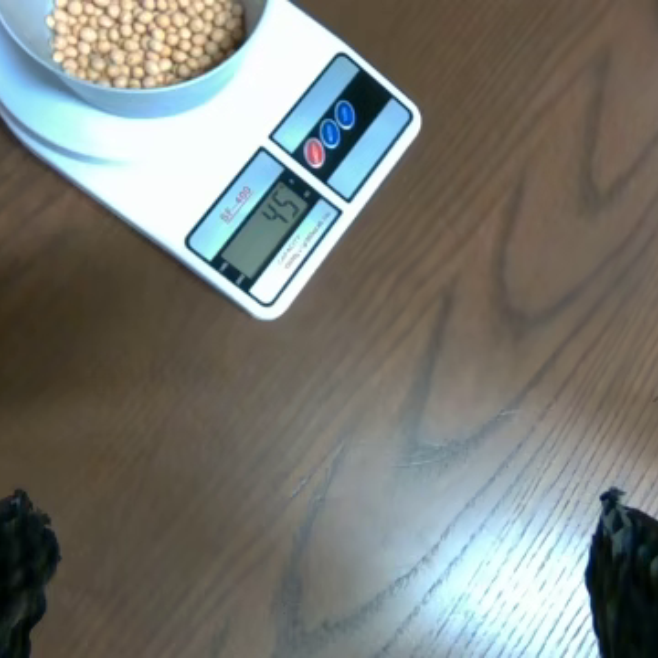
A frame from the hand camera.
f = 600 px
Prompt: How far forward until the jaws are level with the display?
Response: 9.2in

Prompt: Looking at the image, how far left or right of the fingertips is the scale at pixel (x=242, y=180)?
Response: Left by 1.7in

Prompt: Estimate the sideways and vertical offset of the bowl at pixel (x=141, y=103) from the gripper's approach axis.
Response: Left by 3.2in, up by 1.9in

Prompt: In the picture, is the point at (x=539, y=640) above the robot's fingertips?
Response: No

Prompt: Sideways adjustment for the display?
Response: Left by 1.1in

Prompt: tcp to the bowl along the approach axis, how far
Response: 8.0in

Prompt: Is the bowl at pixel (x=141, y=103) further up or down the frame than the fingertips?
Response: Up

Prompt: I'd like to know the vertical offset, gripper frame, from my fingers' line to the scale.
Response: Up by 0.2in

